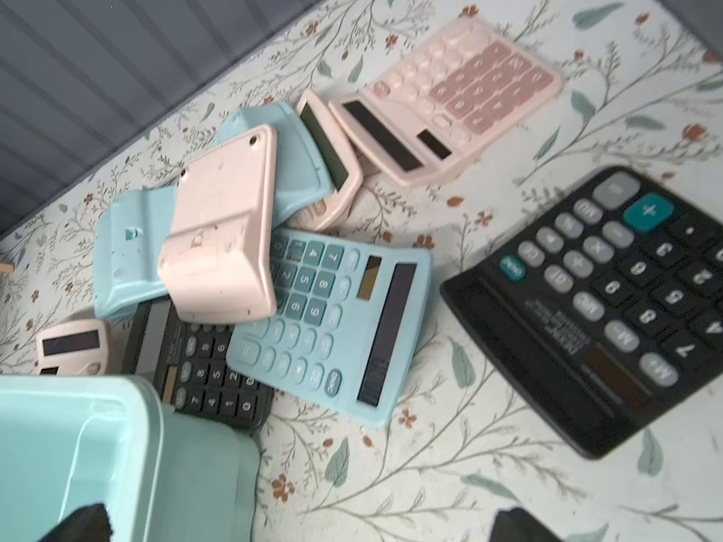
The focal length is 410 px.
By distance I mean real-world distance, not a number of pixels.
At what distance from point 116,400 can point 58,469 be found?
0.644 feet

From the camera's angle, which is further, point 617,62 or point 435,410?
point 617,62

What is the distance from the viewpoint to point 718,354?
23.4 centimetres

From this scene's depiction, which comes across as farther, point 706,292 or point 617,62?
point 617,62

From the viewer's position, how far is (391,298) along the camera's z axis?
29.6 cm

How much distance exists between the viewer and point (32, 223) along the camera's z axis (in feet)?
1.855

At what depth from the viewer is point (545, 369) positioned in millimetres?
243

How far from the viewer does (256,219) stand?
0.296 meters

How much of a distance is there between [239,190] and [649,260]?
0.271 m

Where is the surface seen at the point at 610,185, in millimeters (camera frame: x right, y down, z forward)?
(155, -50, 288)

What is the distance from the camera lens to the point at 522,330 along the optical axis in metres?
0.259

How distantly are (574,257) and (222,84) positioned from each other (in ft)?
1.430

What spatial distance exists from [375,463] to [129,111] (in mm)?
526

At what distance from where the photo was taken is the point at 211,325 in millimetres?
352

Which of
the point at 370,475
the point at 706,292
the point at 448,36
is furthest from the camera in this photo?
the point at 448,36

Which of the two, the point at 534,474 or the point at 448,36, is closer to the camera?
the point at 534,474

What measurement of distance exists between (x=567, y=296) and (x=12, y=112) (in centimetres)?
65.4

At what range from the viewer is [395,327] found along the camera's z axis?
0.943 feet

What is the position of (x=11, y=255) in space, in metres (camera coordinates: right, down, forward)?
(-0.541, -0.024, 0.558)

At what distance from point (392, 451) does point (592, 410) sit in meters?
0.124

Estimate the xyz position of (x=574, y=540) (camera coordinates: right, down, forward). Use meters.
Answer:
(0.117, 0.141, 0.238)

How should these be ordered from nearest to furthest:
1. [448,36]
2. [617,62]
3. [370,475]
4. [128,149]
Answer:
[370,475] → [617,62] → [448,36] → [128,149]

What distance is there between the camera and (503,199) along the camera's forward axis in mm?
325
